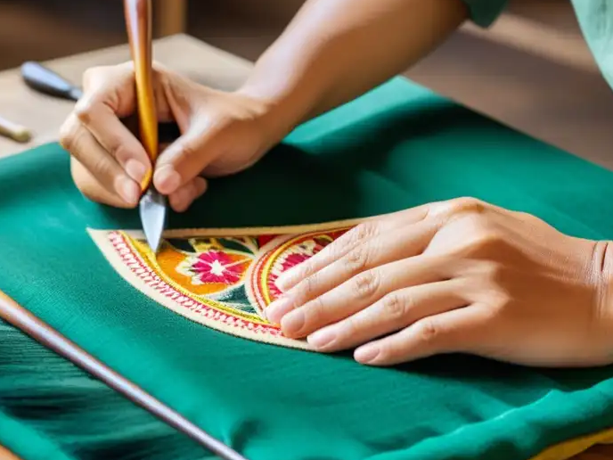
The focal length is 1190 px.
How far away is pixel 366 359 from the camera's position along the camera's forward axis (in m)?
0.68

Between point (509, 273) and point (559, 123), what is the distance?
2000 mm

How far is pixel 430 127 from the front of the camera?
3.25ft

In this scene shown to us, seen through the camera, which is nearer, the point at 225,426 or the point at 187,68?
the point at 225,426

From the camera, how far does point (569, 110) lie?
2.69m

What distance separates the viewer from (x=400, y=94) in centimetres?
105

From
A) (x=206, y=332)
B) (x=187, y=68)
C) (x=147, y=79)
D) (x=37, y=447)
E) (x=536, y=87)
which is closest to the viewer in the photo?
(x=37, y=447)

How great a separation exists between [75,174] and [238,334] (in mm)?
225

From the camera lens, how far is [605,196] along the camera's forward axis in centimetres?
90

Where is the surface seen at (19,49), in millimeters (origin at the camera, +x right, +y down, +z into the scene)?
(-693, -435, 2868)

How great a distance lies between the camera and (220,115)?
0.87 metres

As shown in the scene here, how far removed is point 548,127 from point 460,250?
6.41ft

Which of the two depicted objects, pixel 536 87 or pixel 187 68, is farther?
pixel 536 87

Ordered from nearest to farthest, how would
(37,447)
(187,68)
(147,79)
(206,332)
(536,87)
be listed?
(37,447)
(206,332)
(147,79)
(187,68)
(536,87)

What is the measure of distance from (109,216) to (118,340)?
0.17 m

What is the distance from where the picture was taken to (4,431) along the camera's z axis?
2.00 feet

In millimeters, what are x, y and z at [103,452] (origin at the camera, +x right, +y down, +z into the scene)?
(-101, 111, 593)

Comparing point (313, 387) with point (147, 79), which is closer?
point (313, 387)

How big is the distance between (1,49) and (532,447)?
2483 millimetres

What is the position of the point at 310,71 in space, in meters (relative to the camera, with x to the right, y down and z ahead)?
(0.00, -0.13, 0.94)

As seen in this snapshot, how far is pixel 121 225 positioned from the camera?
2.70 ft

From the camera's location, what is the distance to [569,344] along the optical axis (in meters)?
0.67

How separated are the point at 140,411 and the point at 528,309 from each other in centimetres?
22
